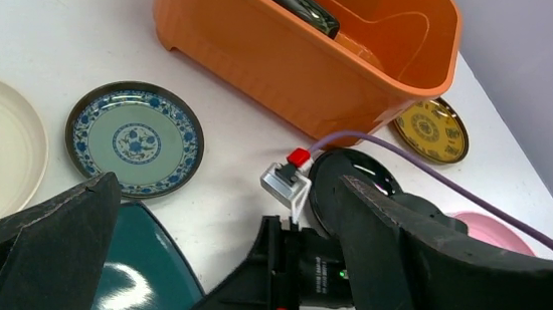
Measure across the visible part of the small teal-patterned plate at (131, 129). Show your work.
Actual span ≈ 14.9 cm
Opposite edges: (75, 106), (195, 169)
Apparent span = √((195 − 75)² + (169 − 106)²) = 136 px
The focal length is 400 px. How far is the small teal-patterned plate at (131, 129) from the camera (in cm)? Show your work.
Distance from the camera = focal length × actual span ÷ apparent span = 400 × 14.9 ÷ 136 = 43.8 cm
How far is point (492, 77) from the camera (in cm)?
82.5
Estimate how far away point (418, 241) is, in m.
0.083
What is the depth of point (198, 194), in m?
0.444
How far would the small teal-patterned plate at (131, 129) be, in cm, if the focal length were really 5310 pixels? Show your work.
Distance from the camera = focal length × actual span ÷ apparent span = 5310 × 14.9 ÷ 136 = 581.8 cm
